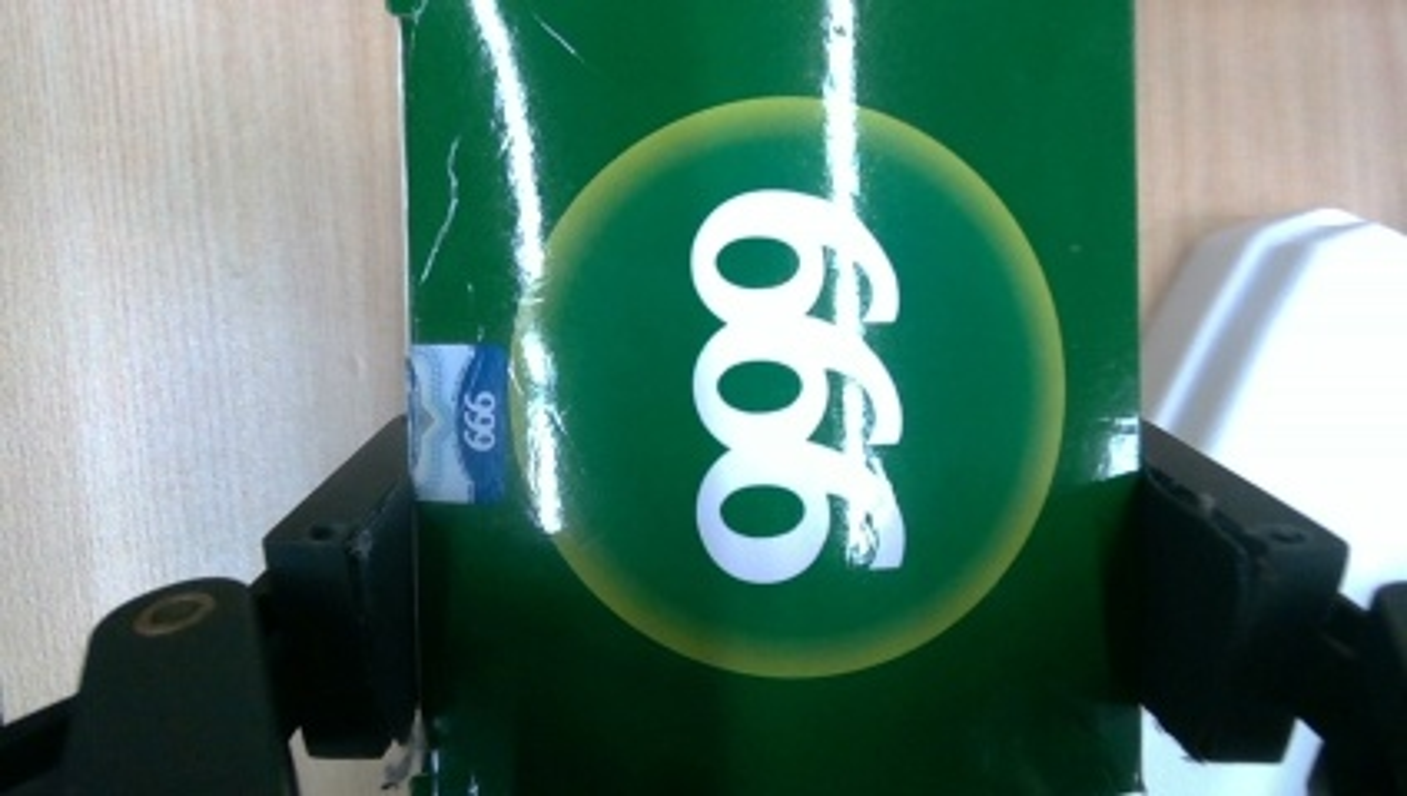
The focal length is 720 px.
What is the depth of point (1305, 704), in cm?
6.6
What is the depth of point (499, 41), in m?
0.073
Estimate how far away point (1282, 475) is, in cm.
15.3
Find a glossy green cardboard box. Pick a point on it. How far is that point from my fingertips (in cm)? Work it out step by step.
Where the fingertips would meet: pixel (759, 439), depth ≈ 11.2 cm
Glossy green cardboard box: pixel (774, 306), depth ≈ 7.4 cm
Forward = object depth - fingertip depth = 7.4 - 11.2 = -3.8 cm
Right of the fingertips ≈ -0.1 cm
Down from the fingertips ≈ -1.6 cm
Straight-line distance = √(forward² + right² + down²) = √((-3.8)² + (-0.1)² + (-1.6)²) = 4.1 cm
